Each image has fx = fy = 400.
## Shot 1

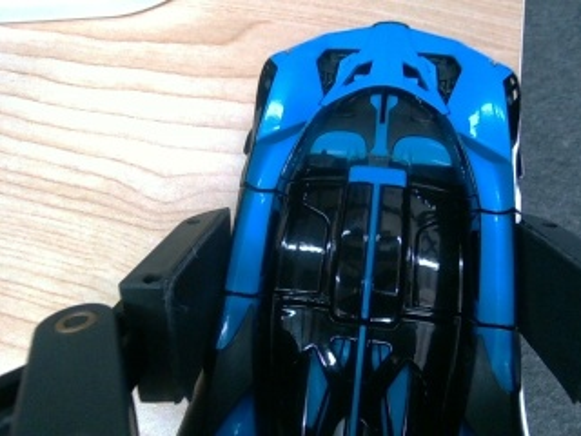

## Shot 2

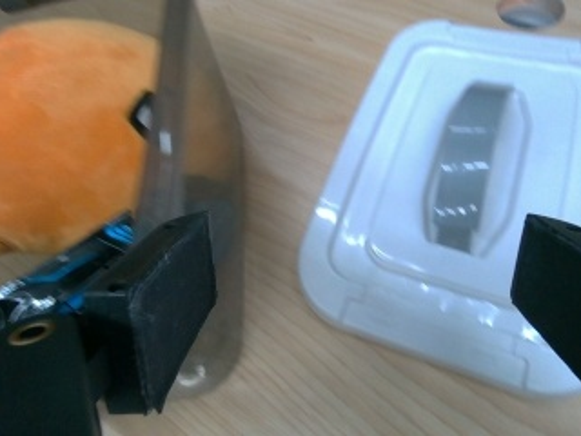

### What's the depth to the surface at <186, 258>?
84 mm

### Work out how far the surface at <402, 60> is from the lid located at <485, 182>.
143 mm

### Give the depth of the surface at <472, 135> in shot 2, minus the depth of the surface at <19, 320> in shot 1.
89 mm

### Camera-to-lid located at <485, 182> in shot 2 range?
198 mm

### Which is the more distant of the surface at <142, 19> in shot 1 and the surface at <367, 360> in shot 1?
The surface at <142, 19> in shot 1

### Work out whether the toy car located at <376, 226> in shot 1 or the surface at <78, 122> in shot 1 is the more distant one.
The surface at <78, 122> in shot 1

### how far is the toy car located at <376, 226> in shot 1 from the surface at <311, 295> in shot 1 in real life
18 mm

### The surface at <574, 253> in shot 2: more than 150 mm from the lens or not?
No

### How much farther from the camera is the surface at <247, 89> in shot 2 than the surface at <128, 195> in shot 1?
192 mm

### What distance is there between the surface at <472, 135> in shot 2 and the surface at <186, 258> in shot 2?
178 mm

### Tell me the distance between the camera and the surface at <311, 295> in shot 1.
76 mm

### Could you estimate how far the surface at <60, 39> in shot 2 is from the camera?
203 mm

